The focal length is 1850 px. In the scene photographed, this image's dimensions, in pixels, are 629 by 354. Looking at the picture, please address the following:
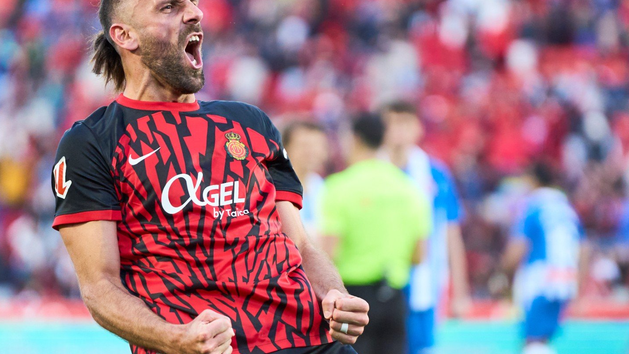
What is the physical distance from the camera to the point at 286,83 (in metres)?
28.4

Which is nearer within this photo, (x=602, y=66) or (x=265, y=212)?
(x=265, y=212)

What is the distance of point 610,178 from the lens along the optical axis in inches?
856

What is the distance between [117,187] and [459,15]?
22.6 metres

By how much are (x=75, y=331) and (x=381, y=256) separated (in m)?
10.7

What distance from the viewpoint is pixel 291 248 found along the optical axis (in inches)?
215

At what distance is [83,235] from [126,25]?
0.87 m

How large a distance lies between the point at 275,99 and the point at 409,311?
627 inches

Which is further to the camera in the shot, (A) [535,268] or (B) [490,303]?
(B) [490,303]

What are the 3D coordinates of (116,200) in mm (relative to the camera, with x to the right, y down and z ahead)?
(-543, 66, 5063)

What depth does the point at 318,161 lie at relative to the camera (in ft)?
40.4

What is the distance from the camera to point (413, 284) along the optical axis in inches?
493

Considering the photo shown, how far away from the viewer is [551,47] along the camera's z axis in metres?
26.0

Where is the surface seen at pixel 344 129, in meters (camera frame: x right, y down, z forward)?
(0.40, -0.63, 24.74)

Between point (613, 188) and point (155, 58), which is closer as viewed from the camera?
point (155, 58)

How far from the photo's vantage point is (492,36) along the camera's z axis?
26.5 meters

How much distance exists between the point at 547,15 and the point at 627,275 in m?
7.15

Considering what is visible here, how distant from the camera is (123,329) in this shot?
188 inches

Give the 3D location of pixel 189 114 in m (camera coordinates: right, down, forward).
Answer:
(-0.37, -0.18, 5.45)

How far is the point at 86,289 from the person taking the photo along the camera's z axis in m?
4.94

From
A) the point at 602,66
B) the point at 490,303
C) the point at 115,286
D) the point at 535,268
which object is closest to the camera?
the point at 115,286

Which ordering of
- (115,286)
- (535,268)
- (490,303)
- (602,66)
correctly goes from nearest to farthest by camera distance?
(115,286) < (535,268) < (490,303) < (602,66)

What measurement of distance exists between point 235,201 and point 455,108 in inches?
783
